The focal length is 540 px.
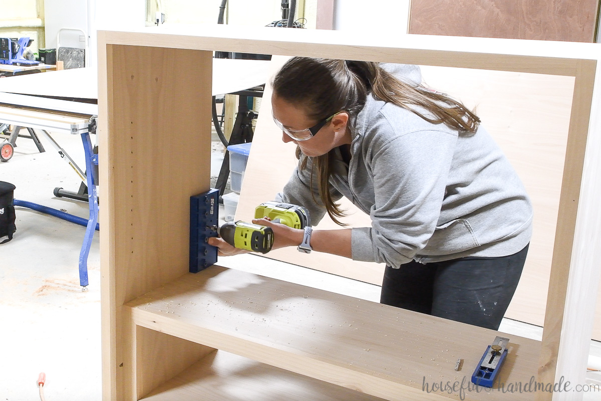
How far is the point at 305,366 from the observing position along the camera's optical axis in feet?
2.84

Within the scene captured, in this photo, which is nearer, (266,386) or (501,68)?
(501,68)

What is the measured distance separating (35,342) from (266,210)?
121 centimetres

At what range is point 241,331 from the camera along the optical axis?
3.06 feet

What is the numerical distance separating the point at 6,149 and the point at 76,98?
1.84 m

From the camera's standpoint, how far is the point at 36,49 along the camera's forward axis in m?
6.52

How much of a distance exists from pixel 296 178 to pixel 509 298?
596mm

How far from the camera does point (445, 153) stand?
1066 mm

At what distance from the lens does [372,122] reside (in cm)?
110

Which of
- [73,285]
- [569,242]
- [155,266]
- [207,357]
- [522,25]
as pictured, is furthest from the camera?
[522,25]

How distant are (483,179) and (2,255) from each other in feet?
7.99

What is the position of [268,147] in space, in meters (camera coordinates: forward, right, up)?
(2.98, -0.18, 0.29)

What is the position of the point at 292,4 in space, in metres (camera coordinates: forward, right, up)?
(3.48, -0.05, 1.26)

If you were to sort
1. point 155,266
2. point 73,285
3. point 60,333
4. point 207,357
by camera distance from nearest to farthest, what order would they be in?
point 155,266, point 207,357, point 60,333, point 73,285

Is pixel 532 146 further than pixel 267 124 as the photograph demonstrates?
No

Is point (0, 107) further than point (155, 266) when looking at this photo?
Yes

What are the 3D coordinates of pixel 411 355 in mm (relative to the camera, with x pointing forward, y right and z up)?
(895, 184, -257)

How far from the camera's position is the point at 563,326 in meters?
0.66

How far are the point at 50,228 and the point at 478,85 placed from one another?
243cm

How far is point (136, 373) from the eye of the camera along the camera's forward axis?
1.07 meters

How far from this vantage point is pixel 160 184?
1062 mm

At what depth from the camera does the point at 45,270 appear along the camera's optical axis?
257 cm

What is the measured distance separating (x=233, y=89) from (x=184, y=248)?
69.9 inches
